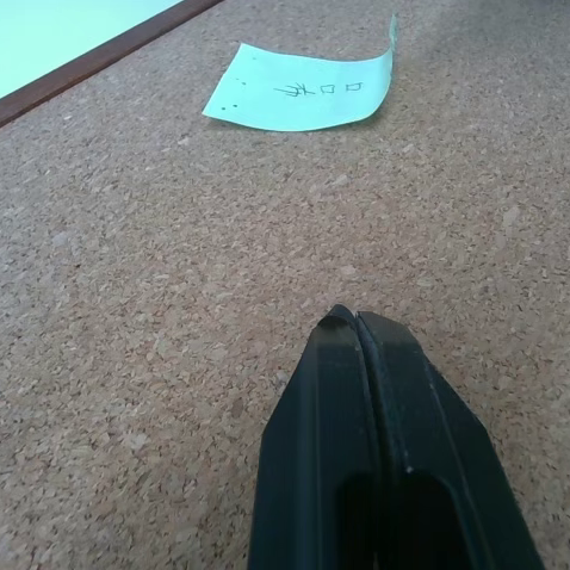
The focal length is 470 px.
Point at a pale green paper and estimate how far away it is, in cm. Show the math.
Position in the image: (259, 93)
Edges: (209, 100), (392, 65)
Size in the image = √((392 − 209)² + (100 − 65)²) = 186 px
Physical size ≈ 7.1 cm
Depth = focal length × physical size / size in the image = 470 × 7.1 / 186 = 17.9 cm
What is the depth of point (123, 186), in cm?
15.1
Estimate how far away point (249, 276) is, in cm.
12.1
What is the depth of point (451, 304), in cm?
10.9
